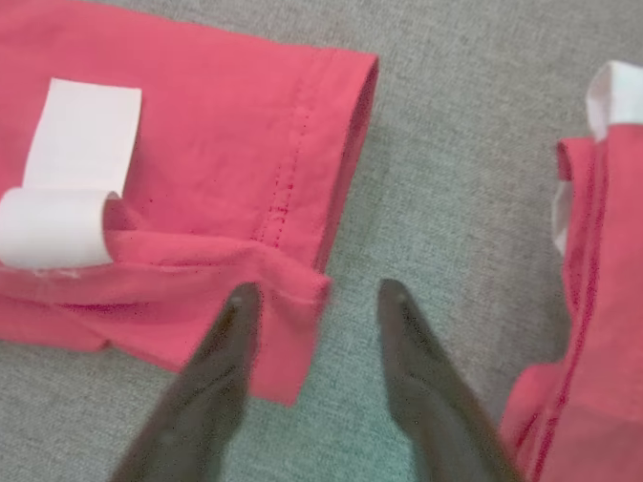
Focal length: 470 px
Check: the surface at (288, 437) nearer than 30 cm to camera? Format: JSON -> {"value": true}
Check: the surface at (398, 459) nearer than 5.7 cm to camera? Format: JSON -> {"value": false}
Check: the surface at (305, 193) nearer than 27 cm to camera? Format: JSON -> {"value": true}
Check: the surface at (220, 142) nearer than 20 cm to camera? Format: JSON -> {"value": true}
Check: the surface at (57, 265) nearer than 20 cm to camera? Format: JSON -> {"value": true}
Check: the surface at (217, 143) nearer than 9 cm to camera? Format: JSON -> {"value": false}
